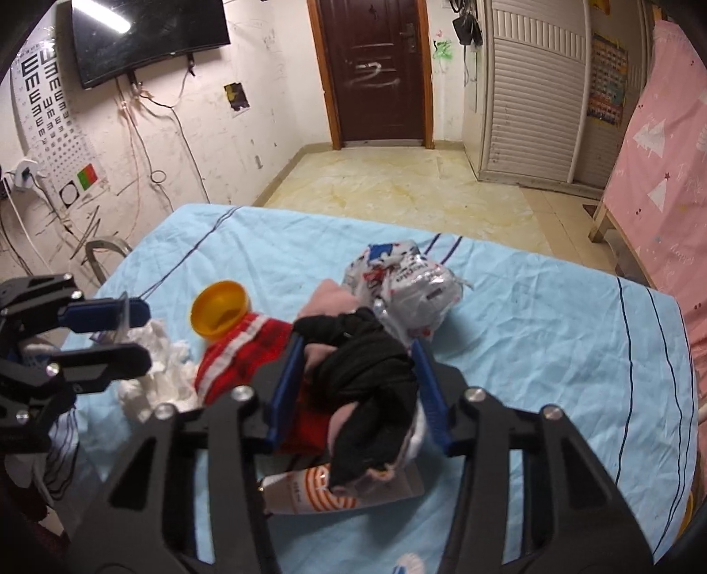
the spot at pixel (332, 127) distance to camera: 2128 millimeters.
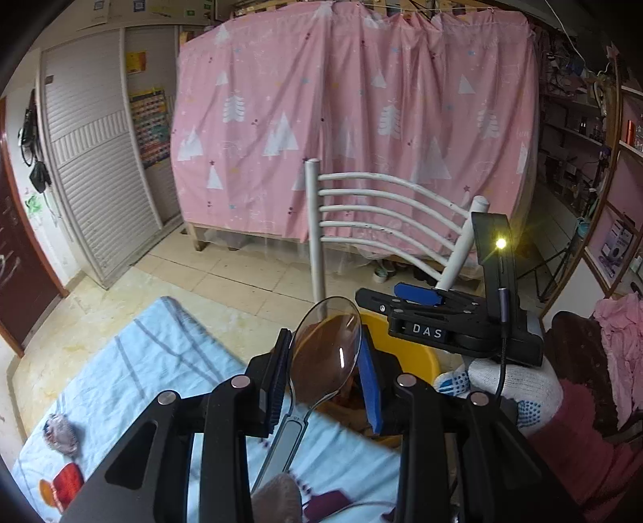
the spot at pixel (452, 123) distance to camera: 823 millimeters.
